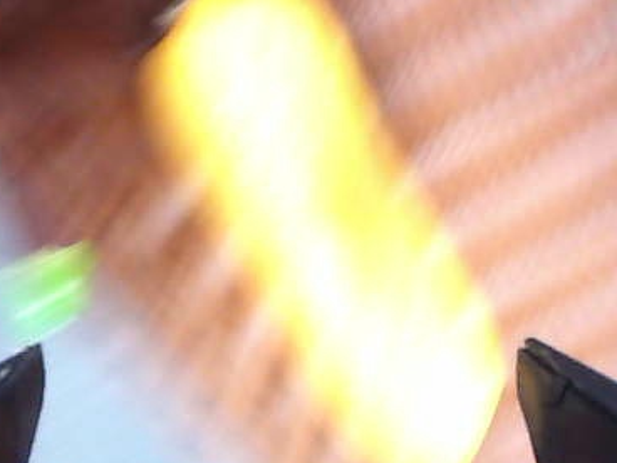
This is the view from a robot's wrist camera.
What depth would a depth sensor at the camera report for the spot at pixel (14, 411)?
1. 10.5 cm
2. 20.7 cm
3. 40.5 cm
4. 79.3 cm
1. 10.5 cm

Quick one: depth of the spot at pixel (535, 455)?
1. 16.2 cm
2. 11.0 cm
2. 11.0 cm

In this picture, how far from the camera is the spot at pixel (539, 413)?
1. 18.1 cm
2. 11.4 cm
2. 11.4 cm

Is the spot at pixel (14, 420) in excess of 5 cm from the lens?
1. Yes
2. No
1. Yes

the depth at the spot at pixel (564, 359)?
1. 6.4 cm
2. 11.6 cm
2. 11.6 cm

